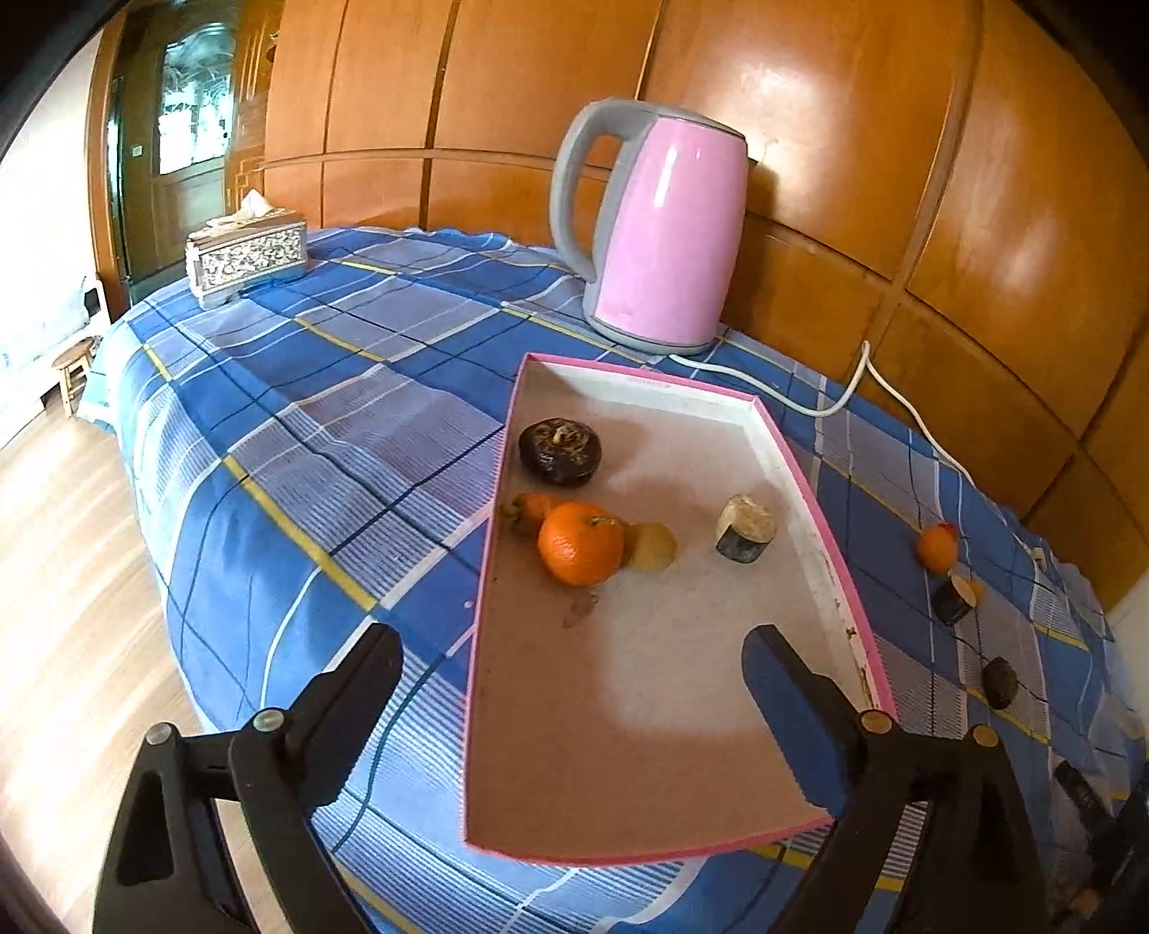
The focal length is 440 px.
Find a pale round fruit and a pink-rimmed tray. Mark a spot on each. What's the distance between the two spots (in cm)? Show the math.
Pale round fruit: at (652, 549), depth ≈ 20.2 cm
Pink-rimmed tray: at (620, 737), depth ≈ 15.6 cm
Offset across the image ≈ 7.3 cm
Depth offset = 20.2 - 15.6 = 4.6 cm
Straight-line distance = sqrt(offset across the image^2 + depth offset^2) = sqrt(7.3^2 + 4.6^2) = 8.6 cm
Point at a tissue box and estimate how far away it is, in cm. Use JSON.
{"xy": [233, 257], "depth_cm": 36.0}
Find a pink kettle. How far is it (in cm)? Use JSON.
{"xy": [656, 270], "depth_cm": 35.0}
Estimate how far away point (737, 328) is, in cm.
51.8
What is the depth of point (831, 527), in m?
0.28
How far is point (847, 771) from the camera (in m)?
0.05
